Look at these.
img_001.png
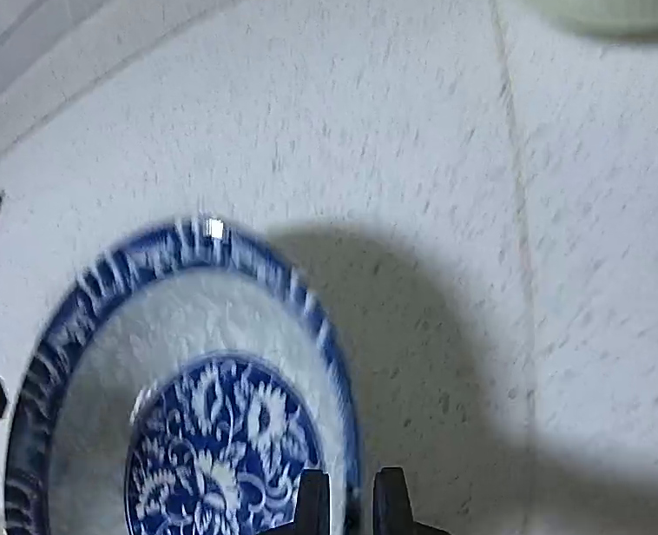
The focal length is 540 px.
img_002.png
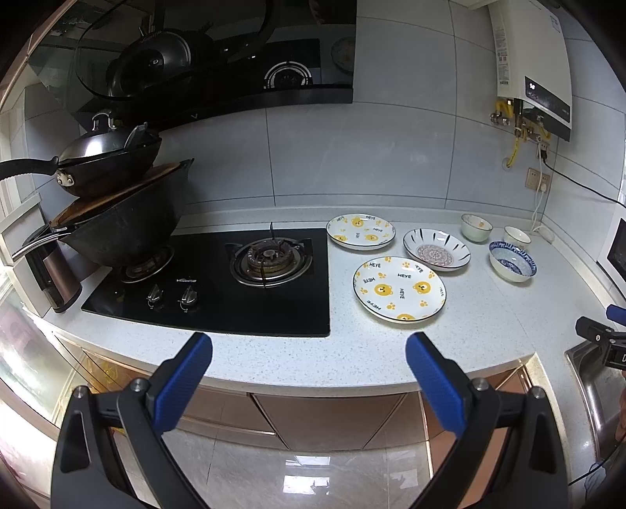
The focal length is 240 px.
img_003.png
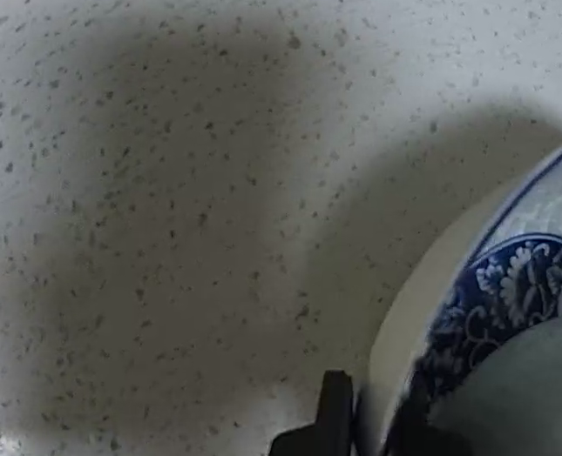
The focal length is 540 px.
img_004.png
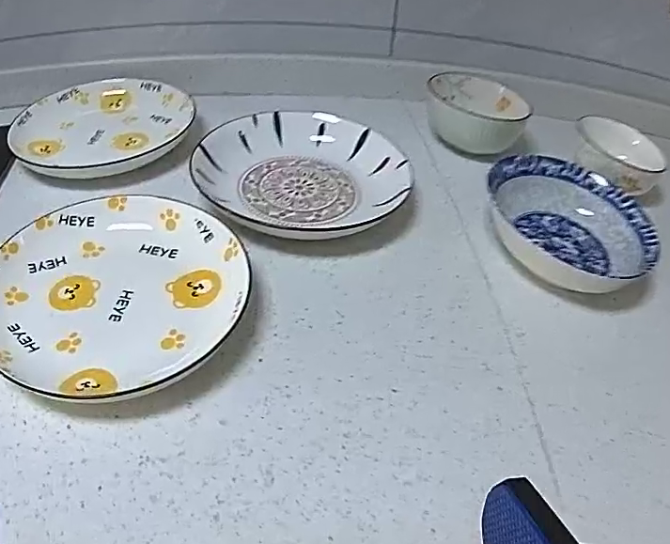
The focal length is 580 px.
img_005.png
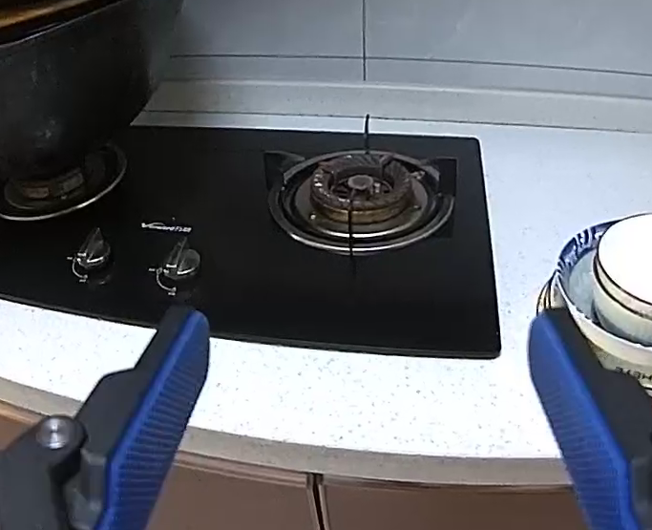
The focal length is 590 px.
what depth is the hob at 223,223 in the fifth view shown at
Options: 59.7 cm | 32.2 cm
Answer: 59.7 cm
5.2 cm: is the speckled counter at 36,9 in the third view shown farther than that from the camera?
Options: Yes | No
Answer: Yes
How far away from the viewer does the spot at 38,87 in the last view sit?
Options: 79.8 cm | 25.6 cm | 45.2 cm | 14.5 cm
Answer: 45.2 cm
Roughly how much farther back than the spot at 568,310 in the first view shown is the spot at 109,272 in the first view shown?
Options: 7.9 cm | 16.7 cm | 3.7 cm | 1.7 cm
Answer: 7.9 cm
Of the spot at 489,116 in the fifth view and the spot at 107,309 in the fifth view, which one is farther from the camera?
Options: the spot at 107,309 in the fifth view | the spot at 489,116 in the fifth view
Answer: the spot at 489,116 in the fifth view
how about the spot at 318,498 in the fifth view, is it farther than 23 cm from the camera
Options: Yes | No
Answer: Yes
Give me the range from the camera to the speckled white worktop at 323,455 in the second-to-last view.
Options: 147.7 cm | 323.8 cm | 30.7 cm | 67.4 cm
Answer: 30.7 cm
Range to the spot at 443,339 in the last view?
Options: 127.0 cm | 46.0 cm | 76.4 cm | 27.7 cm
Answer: 46.0 cm
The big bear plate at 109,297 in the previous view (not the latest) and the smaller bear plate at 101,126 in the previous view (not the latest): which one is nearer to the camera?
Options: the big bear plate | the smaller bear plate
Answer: the big bear plate
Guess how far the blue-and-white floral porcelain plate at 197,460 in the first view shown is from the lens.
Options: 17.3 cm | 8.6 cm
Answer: 17.3 cm
